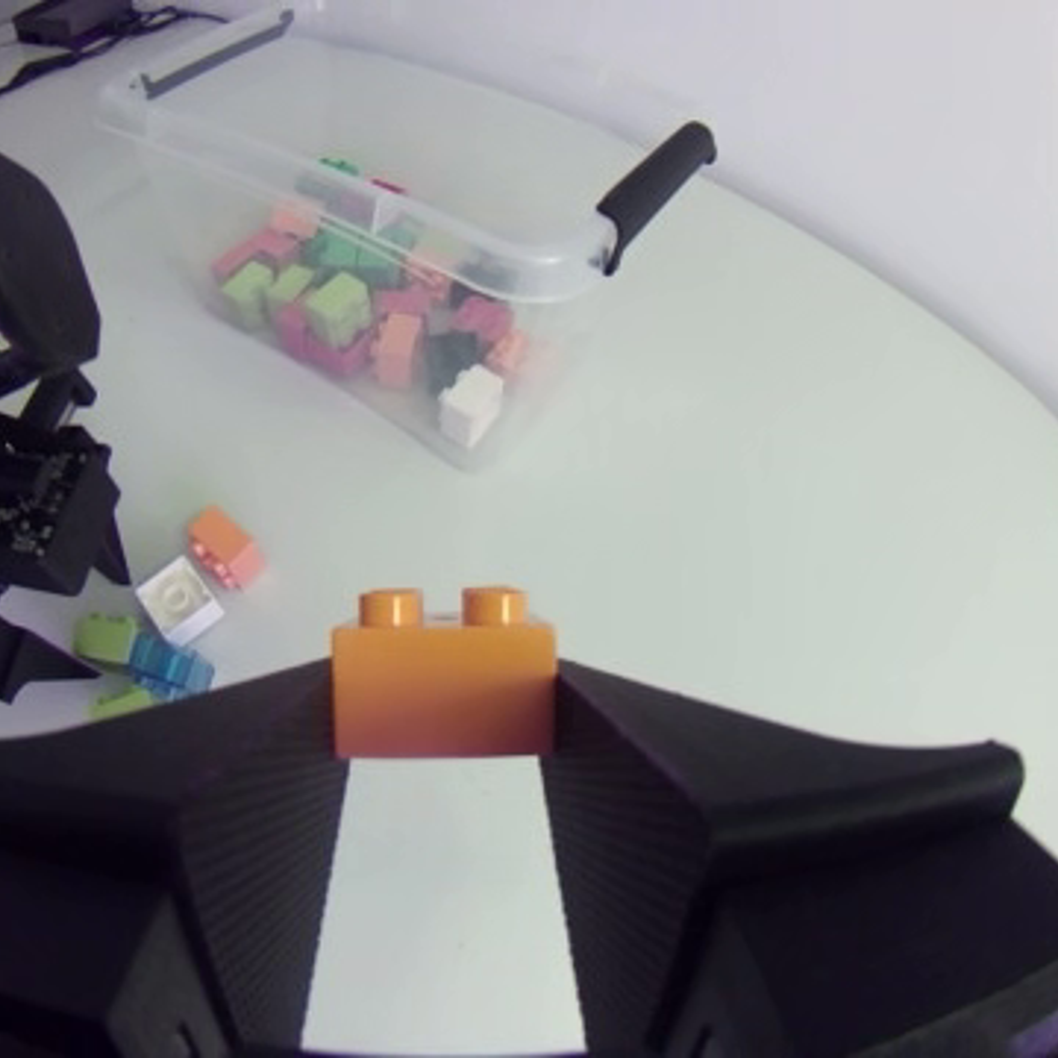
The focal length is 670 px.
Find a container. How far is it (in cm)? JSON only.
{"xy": [401, 210], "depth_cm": 21.3}
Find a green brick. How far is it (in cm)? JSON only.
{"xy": [242, 292], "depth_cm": 36.8}
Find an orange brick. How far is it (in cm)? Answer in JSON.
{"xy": [439, 677], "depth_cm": 9.2}
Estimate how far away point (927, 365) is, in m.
0.445
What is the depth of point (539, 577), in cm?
34.1
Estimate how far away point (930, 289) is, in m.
0.481
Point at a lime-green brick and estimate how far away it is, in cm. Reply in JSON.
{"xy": [107, 633], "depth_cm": 28.1}
